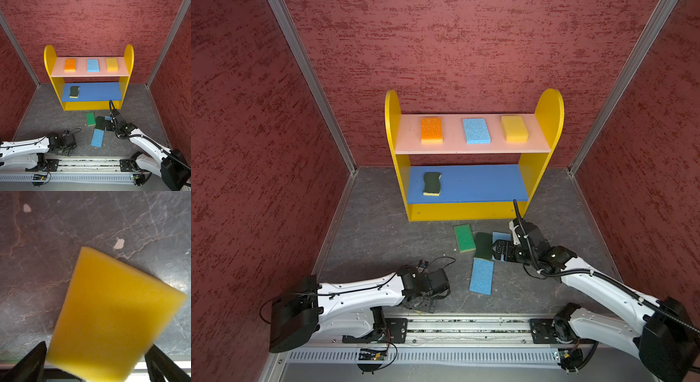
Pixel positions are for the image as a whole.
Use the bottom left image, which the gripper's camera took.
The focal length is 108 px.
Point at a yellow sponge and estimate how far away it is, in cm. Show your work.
Pixel: (108, 314)
Opposite edges: (64, 302), (152, 344)
Size in pixels = √((152 - 64)² + (344 - 302)²) = 98 px
True size ≈ 6.8 cm
Depth = focal length × true size / size in pixels = 108 × 6.8 / 98 = 7.5 cm
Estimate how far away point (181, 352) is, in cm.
11.1
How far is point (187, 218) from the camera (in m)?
0.077
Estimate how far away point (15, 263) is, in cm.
10.3
